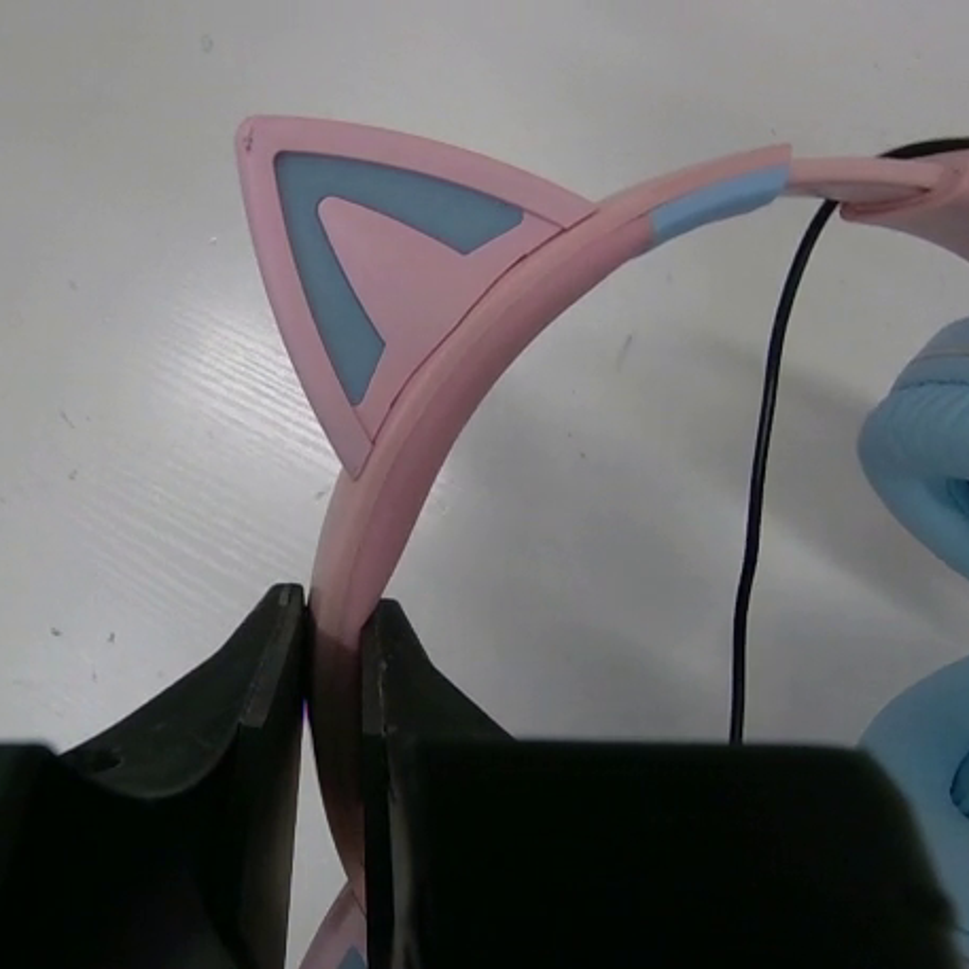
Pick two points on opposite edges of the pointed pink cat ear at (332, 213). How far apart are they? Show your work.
Actual size ≈ 4.4 cm
Endpoints: (240, 131), (455, 323)
Apparent size = √((455 − 240)² + (323 − 131)²) = 288 px
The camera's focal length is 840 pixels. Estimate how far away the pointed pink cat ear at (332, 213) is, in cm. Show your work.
Depth = focal length × actual size / apparent size = 840 × 4.4 / 288 = 12.8 cm
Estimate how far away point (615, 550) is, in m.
0.332
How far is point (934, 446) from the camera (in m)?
0.156
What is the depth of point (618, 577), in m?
0.332
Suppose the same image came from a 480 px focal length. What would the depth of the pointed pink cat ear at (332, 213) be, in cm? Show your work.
Depth = focal length × actual size / apparent size = 480 × 4.4 / 288 = 7.3 cm
